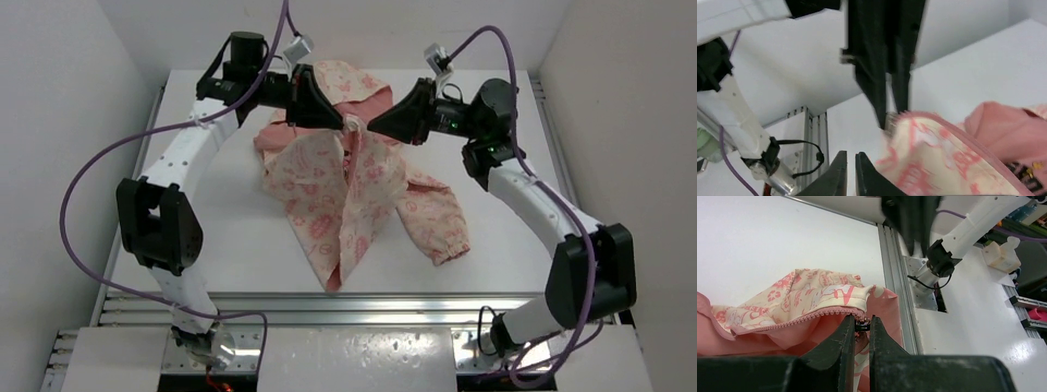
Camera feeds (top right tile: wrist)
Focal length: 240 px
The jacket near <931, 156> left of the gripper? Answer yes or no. No
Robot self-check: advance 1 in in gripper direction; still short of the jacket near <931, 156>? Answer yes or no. No
